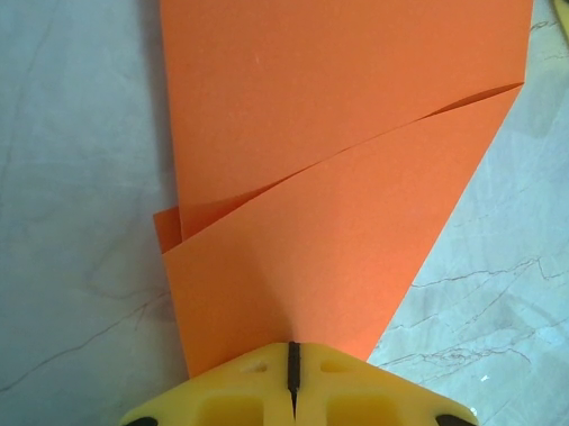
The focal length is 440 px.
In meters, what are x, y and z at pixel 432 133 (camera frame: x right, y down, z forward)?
(0.033, -0.018, 0.097)

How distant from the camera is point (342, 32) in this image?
73 millimetres

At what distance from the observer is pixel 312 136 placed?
76 mm

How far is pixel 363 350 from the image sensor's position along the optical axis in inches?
4.24

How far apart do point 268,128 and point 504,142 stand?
80 millimetres

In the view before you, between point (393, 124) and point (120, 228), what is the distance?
0.180 feet

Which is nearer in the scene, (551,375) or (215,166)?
(215,166)

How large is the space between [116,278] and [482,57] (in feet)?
0.295

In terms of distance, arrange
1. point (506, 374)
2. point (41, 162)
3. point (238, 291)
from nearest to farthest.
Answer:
point (41, 162) < point (238, 291) < point (506, 374)

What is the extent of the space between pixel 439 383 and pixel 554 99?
9.5 cm

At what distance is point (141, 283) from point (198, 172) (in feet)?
0.065

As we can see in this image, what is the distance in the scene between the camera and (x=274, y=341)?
8.8 cm

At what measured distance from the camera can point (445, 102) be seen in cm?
9.6

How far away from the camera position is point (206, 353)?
0.258 feet

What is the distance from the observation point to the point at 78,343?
0.218ft

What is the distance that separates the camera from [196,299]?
0.241ft

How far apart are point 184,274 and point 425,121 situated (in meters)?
0.059

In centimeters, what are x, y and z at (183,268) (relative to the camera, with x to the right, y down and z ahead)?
(-1.6, 0.9, 7.0)

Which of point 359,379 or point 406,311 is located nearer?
point 359,379

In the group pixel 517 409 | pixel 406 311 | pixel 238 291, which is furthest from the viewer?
pixel 517 409

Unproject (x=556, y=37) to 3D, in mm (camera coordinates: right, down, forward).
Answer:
(75, -48, 118)

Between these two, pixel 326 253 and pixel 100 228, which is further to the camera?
pixel 326 253

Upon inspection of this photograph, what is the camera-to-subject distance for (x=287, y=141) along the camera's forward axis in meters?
0.073
